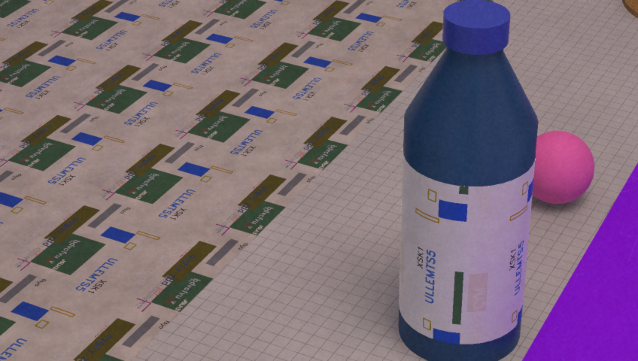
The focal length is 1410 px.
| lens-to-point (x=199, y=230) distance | 242.5 centimeters. |
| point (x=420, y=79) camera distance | 96.0 centimeters. |
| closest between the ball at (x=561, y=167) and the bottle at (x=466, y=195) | The bottle. |
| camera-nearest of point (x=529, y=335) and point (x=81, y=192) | Point (x=529, y=335). |
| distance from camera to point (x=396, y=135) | 89.6 centimeters. |
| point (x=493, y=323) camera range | 69.0 centimeters. |
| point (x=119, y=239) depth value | 240.4 centimeters. |
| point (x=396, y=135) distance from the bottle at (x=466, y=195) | 25.2 centimeters. |
